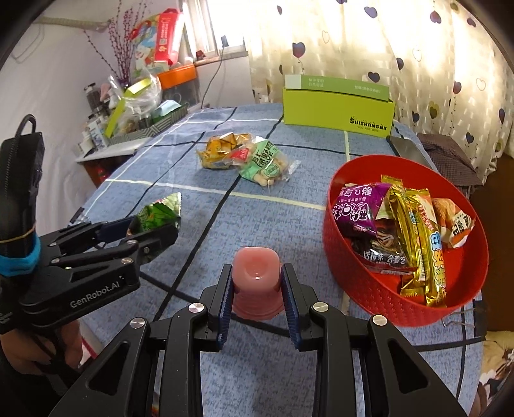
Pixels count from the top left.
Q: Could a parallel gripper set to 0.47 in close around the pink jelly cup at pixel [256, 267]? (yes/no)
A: no
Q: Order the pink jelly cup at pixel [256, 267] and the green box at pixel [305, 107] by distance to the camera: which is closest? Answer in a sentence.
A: Between the pink jelly cup at pixel [256, 267] and the green box at pixel [305, 107], the one more in the foreground is the pink jelly cup.
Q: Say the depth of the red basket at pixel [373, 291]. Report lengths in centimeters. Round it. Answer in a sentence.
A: The distance from the camera to the red basket at pixel [373, 291] is 12 cm.
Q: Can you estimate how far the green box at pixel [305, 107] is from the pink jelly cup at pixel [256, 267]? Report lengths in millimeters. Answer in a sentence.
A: Measured in 3D, the distance from the pink jelly cup at pixel [256, 267] to the green box at pixel [305, 107] is 423 mm.
